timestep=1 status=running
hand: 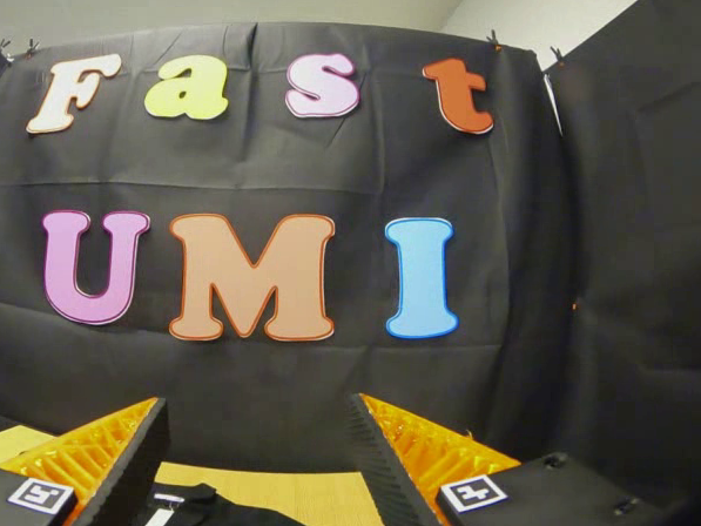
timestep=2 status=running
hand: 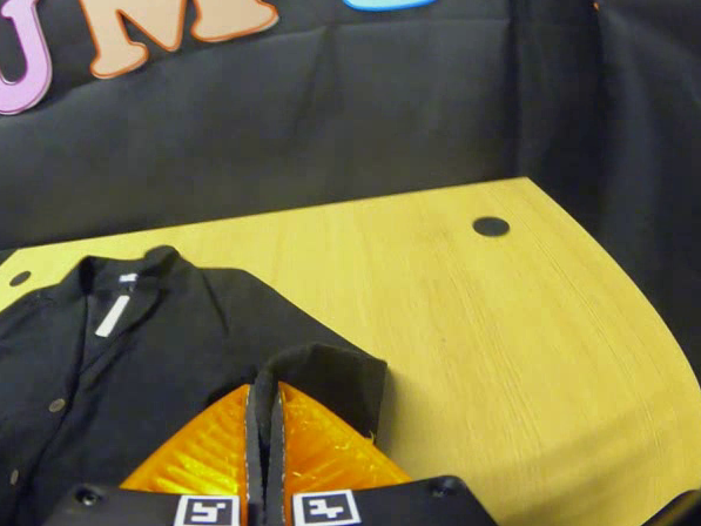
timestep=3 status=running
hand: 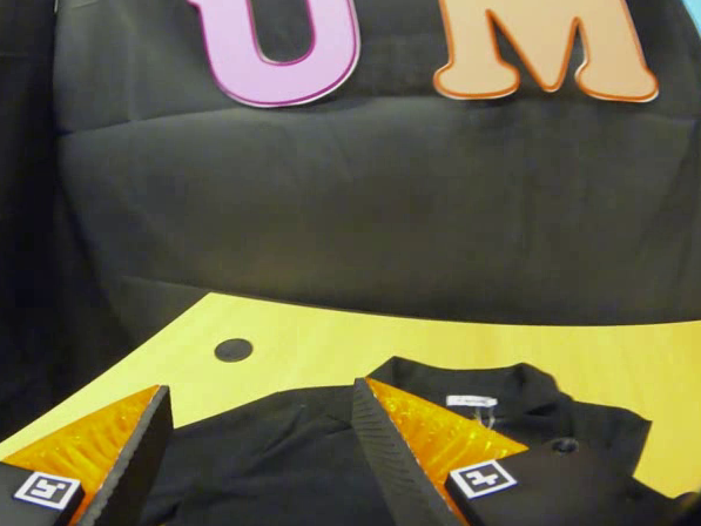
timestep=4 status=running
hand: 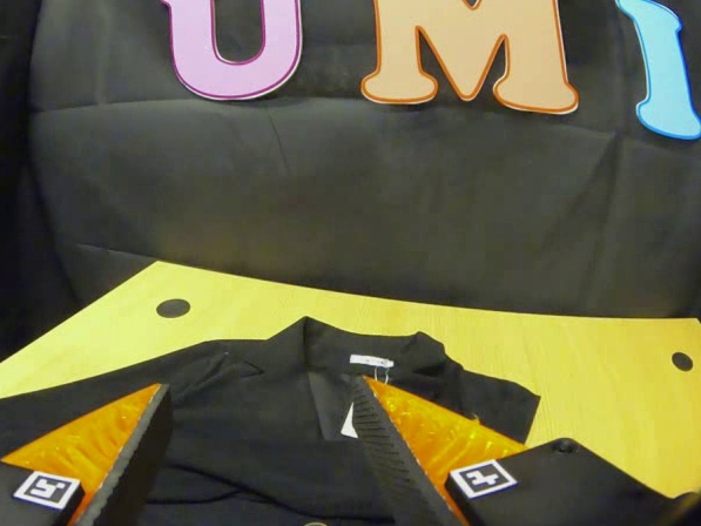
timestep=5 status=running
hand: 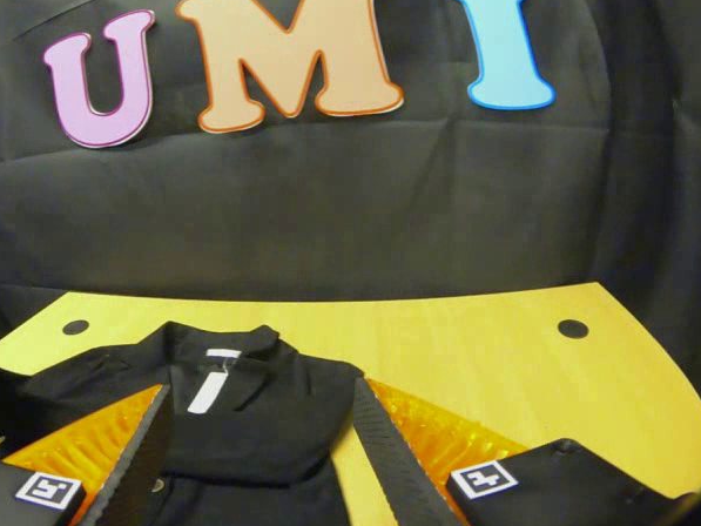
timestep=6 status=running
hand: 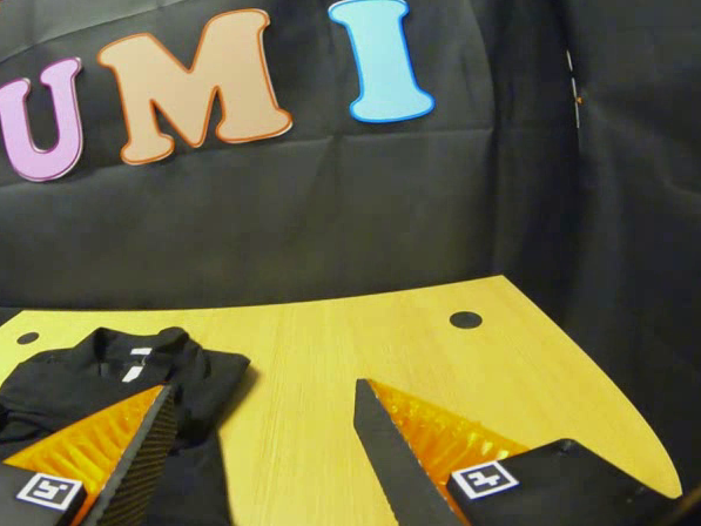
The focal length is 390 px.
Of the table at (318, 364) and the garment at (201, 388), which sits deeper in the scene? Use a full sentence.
Between the garment at (201, 388) and the table at (318, 364), the one that lies farther from the camera is the table.
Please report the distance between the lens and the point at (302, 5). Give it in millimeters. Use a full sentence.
From the viewpoint of this photo, the point at (302, 5) is 606 mm away.
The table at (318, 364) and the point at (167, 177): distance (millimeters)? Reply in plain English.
Straight-line distance, the table at (318, 364) to the point at (167, 177): 507 mm.
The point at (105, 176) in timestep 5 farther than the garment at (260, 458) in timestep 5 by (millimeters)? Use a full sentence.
The front-to-back separation from the garment at (260, 458) in timestep 5 back to the point at (105, 176) in timestep 5 is 327 mm.
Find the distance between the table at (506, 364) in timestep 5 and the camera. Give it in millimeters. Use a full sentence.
As far as I can tell, the table at (506, 364) in timestep 5 is 489 mm from the camera.
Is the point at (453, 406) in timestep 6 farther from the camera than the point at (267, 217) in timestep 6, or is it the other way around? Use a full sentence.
Of the two, the point at (453, 406) in timestep 6 and the point at (267, 217) in timestep 6, the farther is the point at (267, 217) in timestep 6.
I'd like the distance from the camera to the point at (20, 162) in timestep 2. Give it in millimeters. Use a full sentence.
Along the camera's viewing axis, the point at (20, 162) in timestep 2 is 601 mm out.
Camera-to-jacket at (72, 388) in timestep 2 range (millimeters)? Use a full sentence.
The jacket at (72, 388) in timestep 2 lies at roughly 336 mm from the camera.
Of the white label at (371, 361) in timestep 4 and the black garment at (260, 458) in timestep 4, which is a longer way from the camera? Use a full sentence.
Between the white label at (371, 361) in timestep 4 and the black garment at (260, 458) in timestep 4, the one lying at greater depth is the white label.
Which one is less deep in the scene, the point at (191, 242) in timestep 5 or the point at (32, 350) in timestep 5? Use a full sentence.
Of the point at (191, 242) in timestep 5 and the point at (32, 350) in timestep 5, the shallower in depth is the point at (32, 350) in timestep 5.
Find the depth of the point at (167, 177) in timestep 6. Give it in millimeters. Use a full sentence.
Measured from the camera, the point at (167, 177) in timestep 6 is 695 mm away.
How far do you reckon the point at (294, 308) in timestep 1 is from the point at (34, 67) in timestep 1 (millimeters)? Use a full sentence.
The point at (34, 67) in timestep 1 lies at a distance from the point at (294, 308) in timestep 1 of about 1213 mm.
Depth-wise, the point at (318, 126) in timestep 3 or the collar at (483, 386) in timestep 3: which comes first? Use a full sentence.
Of the point at (318, 126) in timestep 3 and the collar at (483, 386) in timestep 3, the shallower in depth is the collar at (483, 386) in timestep 3.
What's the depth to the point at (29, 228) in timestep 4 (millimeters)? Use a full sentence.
The point at (29, 228) in timestep 4 sits 763 mm from the camera.
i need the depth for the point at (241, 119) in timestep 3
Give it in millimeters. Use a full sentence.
Measured from the camera, the point at (241, 119) in timestep 3 is 589 mm away.
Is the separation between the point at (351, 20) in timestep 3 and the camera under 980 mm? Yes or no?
yes
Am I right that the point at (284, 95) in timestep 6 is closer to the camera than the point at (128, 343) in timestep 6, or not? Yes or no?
no
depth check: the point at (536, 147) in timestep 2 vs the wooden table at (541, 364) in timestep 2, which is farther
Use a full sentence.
Between the point at (536, 147) in timestep 2 and the wooden table at (541, 364) in timestep 2, the object deeper in the scene is the point at (536, 147) in timestep 2.
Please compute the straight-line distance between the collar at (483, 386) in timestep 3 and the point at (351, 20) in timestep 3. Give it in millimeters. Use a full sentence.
The collar at (483, 386) in timestep 3 and the point at (351, 20) in timestep 3 sit about 578 mm from each other.
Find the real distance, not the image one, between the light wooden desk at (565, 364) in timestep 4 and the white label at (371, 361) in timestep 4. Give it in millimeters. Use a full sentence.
The 3D distance between the light wooden desk at (565, 364) in timestep 4 and the white label at (371, 361) in timestep 4 comes to 291 mm.
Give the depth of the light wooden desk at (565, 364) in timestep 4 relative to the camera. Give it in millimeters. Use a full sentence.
Looking through the camera, the light wooden desk at (565, 364) in timestep 4 is about 478 mm away.
